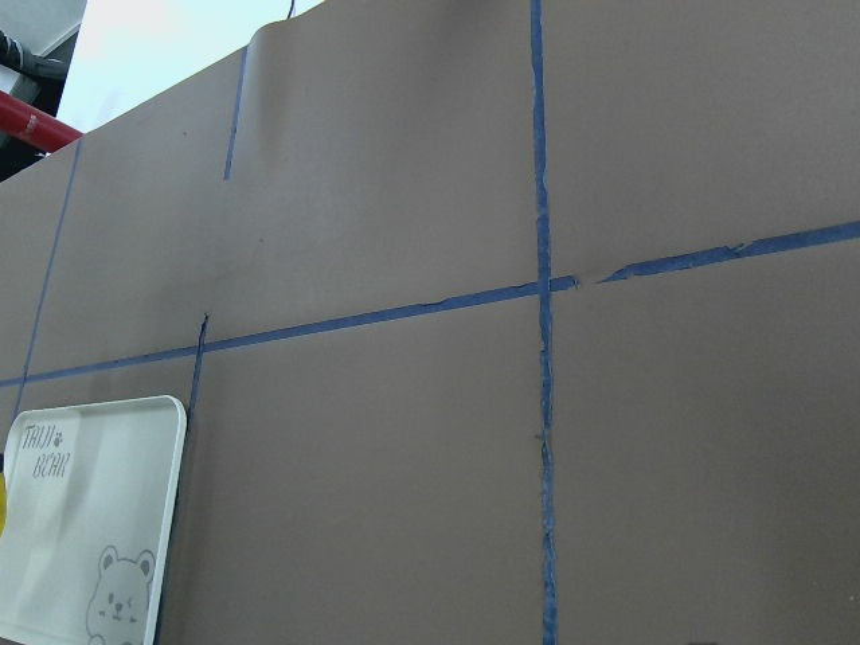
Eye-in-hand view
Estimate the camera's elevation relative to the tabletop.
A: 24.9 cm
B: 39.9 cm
B
